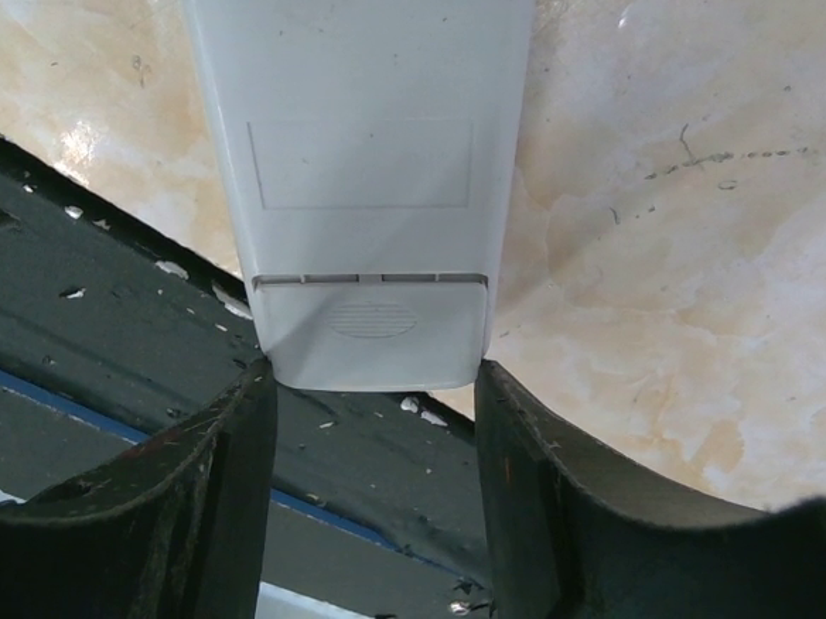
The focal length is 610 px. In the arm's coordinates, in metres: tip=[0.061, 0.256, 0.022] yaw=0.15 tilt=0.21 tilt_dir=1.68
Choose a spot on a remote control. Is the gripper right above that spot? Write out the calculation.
Remote control: at (362, 126)
Going straight down, the gripper lands at: (380, 368)
Gap right in the picture ≈ -0.002 m
Gap up in the picture ≈ 0.066 m
Picture right, in the arm's axes = (cos(yaw), sin(yaw)) = (cos(0.15), sin(0.15)) = (0.989, 0.149)
Picture up, in the arm's axes = (-sin(yaw), cos(yaw)) = (-0.149, 0.989)
Move = gap right * picture right + gap up * picture up = -0.002 * (0.989, 0.149) + 0.066 * (-0.149, 0.989) = (-0.012, 0.065) m
New position = tip + move = (0.061, 0.256) + (-0.012, 0.065) = (0.049, 0.321) m
Length of the move = sqrt((-0.012)^2 + 0.065^2) = 0.066 m
Lined up (within 0.02 m)? 0.066 >= 0.02, so no
